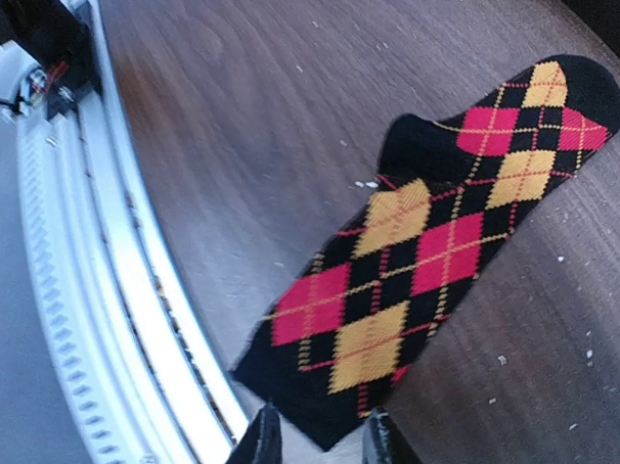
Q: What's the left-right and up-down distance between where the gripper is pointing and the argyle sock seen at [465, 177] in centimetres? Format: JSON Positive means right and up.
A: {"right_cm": 8.3, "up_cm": 4.4}
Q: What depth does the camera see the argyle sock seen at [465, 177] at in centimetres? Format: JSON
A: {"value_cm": 18.4}
